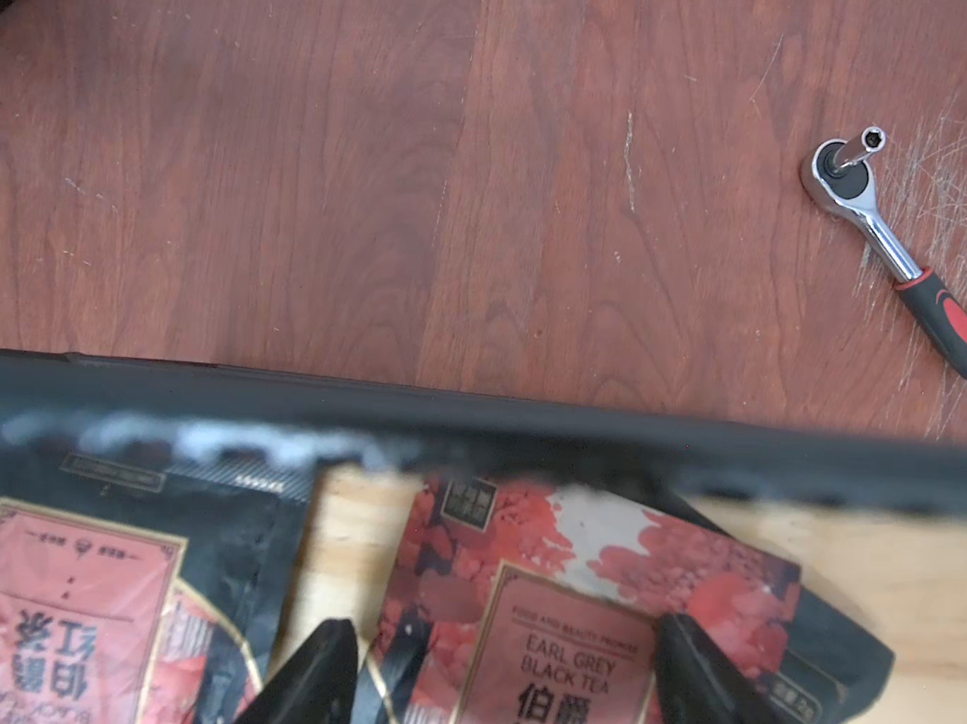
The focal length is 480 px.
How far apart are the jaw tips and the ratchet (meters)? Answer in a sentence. Measured at the fingertips, my distance to the ratchet is 0.290 m.
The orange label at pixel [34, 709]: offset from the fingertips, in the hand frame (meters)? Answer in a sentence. Measured from the fingertips in the gripper frame, the orange label at pixel [34, 709] lies 0.092 m left, 0.005 m down and 0.009 m back.
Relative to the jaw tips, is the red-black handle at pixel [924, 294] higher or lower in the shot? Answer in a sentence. In the shot, the red-black handle at pixel [924, 294] appears higher than the jaw tips.
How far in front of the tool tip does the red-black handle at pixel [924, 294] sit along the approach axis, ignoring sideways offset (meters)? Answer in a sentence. The axial distance from the jaws to the red-black handle is 0.195 m.
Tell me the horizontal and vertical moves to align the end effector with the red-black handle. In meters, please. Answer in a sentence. To aim the arm at the red-black handle, jog it 0.226 m right and 0.010 m up.
